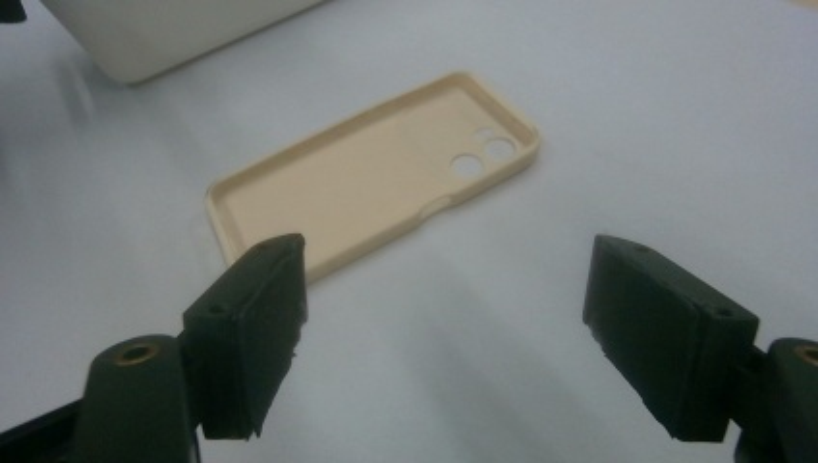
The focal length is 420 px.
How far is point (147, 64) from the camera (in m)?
0.28
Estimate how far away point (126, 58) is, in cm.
27.5
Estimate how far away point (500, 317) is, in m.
0.18
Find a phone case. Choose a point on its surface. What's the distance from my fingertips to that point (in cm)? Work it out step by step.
Where the fingertips would meet: pixel (441, 256), depth ≈ 11.2 cm
Phone case: pixel (359, 182), depth ≈ 22.3 cm
Ahead = object depth - fingertip depth = 22.3 - 11.2 = 11.1 cm
Right of the fingertips ≈ -3.5 cm
Down from the fingertips ≈ -3.3 cm
Total distance = √(ahead² + right² + down²) = √(11.1² + (-3.5)² + (-3.3)²) = 12.1 cm
